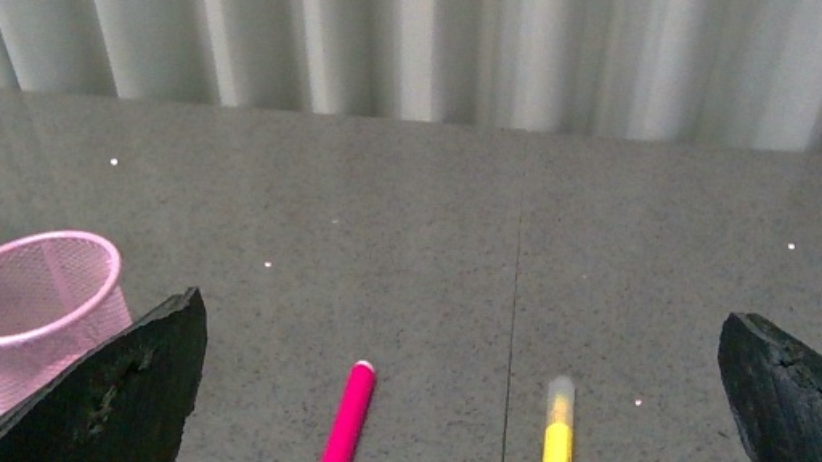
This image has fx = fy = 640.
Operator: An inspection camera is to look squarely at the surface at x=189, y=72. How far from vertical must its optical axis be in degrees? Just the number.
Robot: 89
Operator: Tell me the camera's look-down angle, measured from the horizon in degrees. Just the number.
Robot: 35
